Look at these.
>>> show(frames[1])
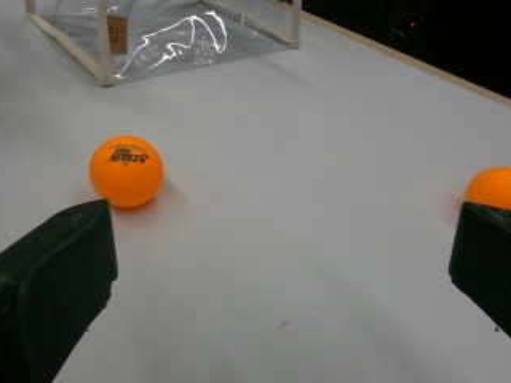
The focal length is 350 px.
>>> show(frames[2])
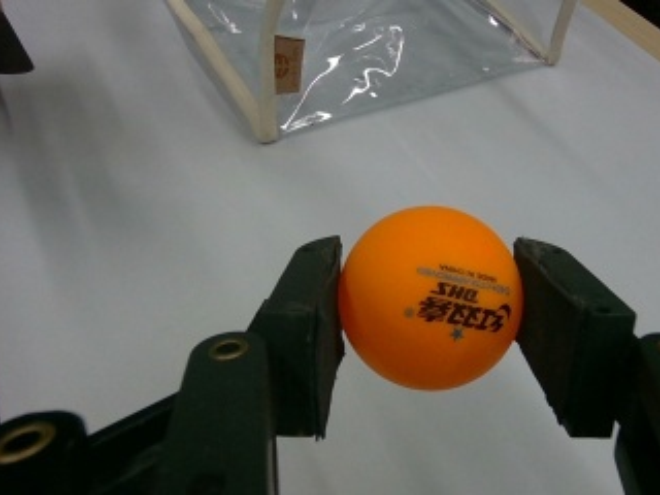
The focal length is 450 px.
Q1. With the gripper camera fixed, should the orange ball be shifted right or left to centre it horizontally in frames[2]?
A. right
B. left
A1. B

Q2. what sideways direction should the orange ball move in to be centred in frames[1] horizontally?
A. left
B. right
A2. B

